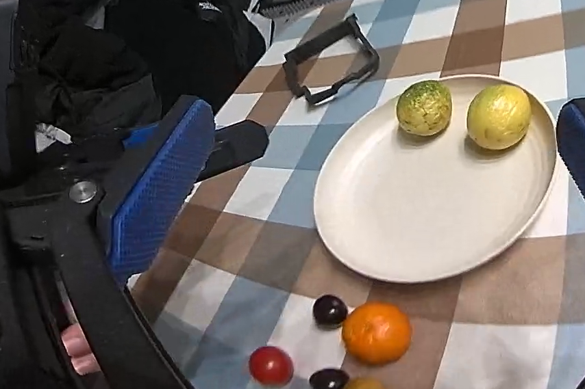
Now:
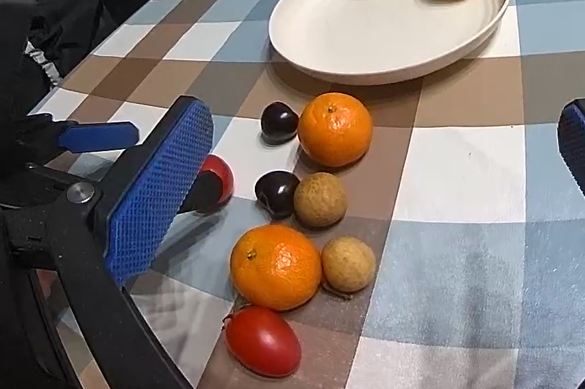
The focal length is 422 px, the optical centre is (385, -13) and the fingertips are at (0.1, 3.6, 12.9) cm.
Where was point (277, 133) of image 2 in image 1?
[327, 323]
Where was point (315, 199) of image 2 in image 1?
out of view
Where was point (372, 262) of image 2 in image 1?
out of view
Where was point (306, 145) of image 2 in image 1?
[350, 351]
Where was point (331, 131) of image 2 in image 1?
[370, 345]
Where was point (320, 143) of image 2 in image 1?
[362, 354]
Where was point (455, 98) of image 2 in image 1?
[496, 286]
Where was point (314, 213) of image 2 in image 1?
out of view
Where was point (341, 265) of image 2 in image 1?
out of view
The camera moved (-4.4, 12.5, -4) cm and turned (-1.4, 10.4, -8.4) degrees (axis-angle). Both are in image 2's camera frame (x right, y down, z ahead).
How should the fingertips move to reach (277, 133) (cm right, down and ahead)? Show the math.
Match in image 1: (327, 323)
Lens distortion: too large to triangulate
Estimated depth ≈ 25.4 cm
Right of the camera ≈ -7.0 cm
Down from the camera ≈ 9.4 cm
Offset = (right, down, depth) − fingertips = (-7.0, 9.4, 25.4) − (0.1, 3.6, 12.9) = (-7.1, 5.8, 12.5) cm
Between the fingers? no
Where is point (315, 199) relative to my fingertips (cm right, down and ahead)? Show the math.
Match in image 1: out of view, so can't triangulate
Estimated depth ≈ 18.8 cm
Right of the camera ≈ -3.5 cm
Down from the camera ≈ 10.5 cm
Offset = (right, down, depth) − fingertips = (-3.5, 10.5, 18.8) − (0.1, 3.6, 12.9) = (-3.6, 6.9, 5.9) cm
Between the fingers? no
